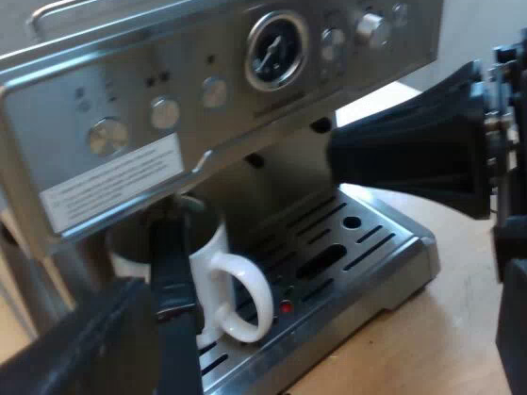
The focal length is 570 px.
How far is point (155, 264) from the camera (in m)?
0.304
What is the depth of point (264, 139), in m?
0.336
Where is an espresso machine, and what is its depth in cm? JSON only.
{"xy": [168, 69], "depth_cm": 27.2}
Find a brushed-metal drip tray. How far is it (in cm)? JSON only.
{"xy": [340, 258], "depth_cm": 50.4}
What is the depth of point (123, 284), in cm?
10.9
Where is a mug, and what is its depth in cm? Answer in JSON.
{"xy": [214, 265], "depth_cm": 38.7}
